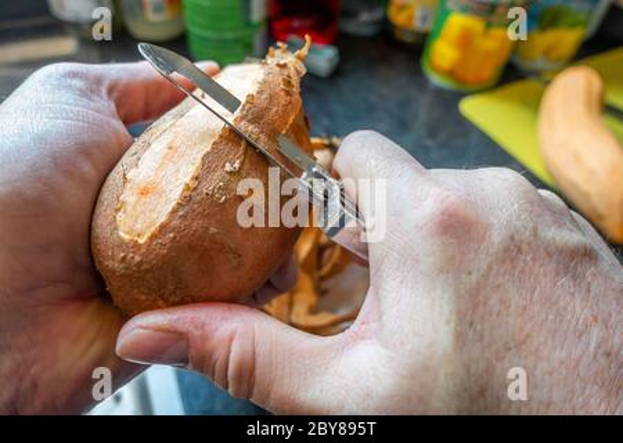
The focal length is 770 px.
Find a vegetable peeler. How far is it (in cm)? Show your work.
Location: (310, 170)
Edges: (141, 43), (366, 248)
Apparent size = sqrt((366 - 141)^2 + (248 - 43)^2) = 304 px
Actual size ≈ 11.5 cm
Distance = focal length * actual size / apparent size = 770 * 11.5 / 304 = 29.1 cm
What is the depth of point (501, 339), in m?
0.258
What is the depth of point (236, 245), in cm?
28.9
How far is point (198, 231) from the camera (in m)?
0.282
